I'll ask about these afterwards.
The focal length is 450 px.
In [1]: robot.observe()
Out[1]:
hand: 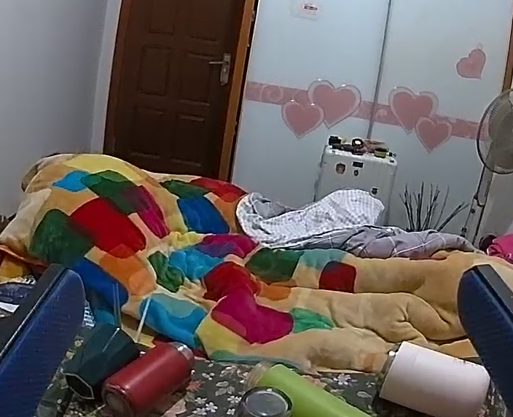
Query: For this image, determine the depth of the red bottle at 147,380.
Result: Approximately 47.8 centimeters.
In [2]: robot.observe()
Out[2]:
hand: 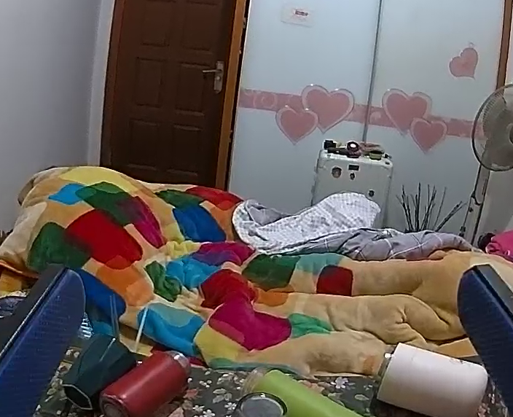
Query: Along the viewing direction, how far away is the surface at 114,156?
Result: Approximately 302.4 centimeters.
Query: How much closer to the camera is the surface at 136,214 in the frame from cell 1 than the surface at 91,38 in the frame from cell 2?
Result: 163.9 centimeters.
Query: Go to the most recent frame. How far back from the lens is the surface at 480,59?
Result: Approximately 218.5 centimeters.
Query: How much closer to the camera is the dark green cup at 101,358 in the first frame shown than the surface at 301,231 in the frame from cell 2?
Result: 78.0 centimeters.
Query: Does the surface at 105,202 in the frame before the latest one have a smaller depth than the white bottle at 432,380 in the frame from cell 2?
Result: No.
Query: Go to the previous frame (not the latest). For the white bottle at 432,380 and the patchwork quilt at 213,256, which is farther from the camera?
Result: The patchwork quilt.
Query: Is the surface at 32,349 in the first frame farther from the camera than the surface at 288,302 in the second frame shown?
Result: No.
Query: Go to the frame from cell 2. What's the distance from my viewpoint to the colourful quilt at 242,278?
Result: Approximately 96.9 centimeters.
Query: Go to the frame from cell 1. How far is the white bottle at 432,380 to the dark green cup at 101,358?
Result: Approximately 39.4 centimeters.
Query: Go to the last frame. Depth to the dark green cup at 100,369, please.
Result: Approximately 48.9 centimeters.
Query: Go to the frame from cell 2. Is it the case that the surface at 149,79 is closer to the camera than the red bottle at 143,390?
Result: No.
